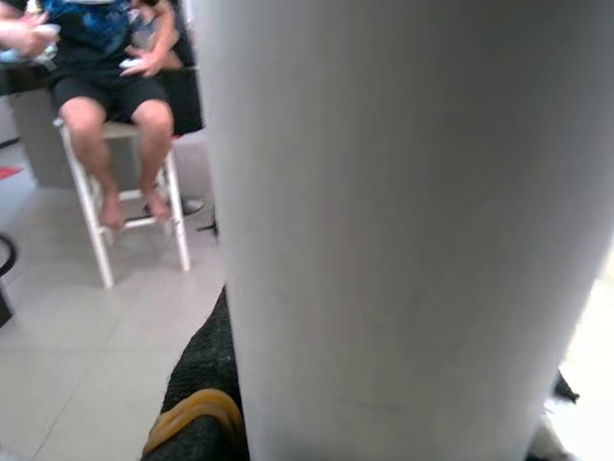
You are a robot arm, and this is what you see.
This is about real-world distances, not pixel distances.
Operator: How far is pixel (293, 62) from pixel (542, 227)?
Robot: 28 millimetres
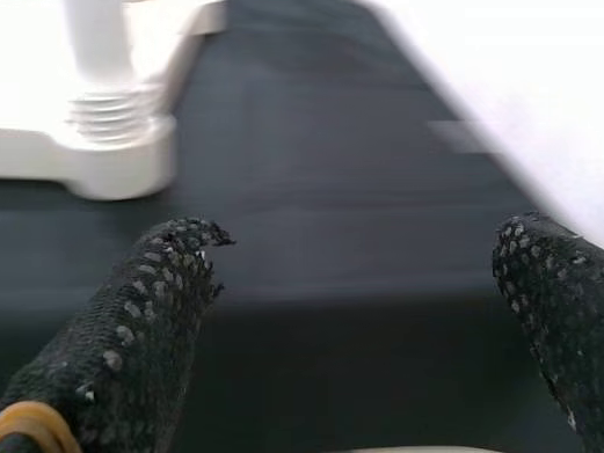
Operator: How far is pixel (507, 286) from pixel (587, 406)?
Robot: 28 millimetres
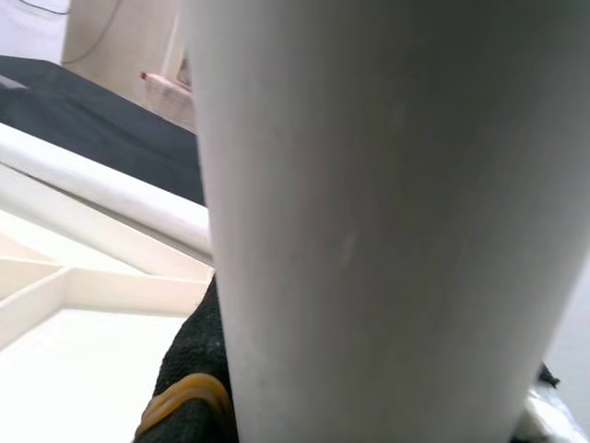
Operator: How far is pixel (108, 186) from pixel (50, 209)?
Robot: 46 millimetres
